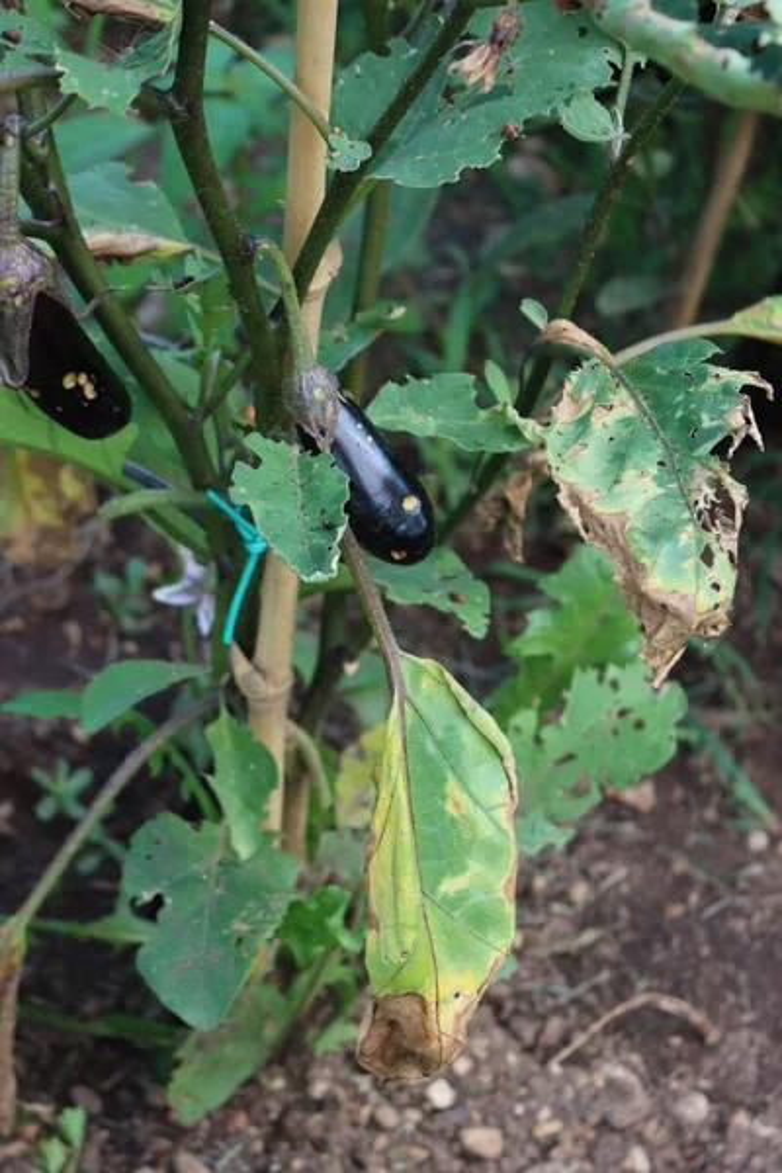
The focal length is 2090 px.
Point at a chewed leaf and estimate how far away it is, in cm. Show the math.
Location: (436, 874)
Endpoints: (417, 1078), (452, 679)
Size in the image = sqrt((452 - 417)**2 + (1078 - 679)**2) = 401 px
True size ~ 15.4 cm
Depth = focal length * true size / size in the image = 2090 * 15.4 / 401 = 80.3 cm
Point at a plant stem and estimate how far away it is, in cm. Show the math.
Location: (569, 290)
Endpoints: (444, 540), (675, 79)
Size in the image = sqrt((675 - 444)**2 + (540 - 79)**2) = 516 px
True size ~ 21.2 cm
Depth = focal length * true size / size in the image = 2090 * 21.2 / 516 = 85.9 cm
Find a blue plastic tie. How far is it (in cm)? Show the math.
Location: (249, 565)
Endpoints: (231, 642), (239, 511)
Size in the image = sqrt((239 - 231)**2 + (642 - 511)**2) = 131 px
True size ~ 5.6 cm
Depth = focal length * true size / size in the image = 2090 * 5.6 / 131 = 89.3 cm
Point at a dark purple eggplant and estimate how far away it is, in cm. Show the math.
Location: (382, 491)
Endpoints: (341, 395), (413, 562)
Size in the image = sqrt((413 - 341)**2 + (562 - 395)**2) = 182 px
True size ~ 7.2 cm
Depth = focal length * true size / size in the image = 2090 * 7.2 / 182 = 82.7 cm
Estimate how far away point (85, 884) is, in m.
1.198
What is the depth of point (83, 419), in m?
0.836
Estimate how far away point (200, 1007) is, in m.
0.909
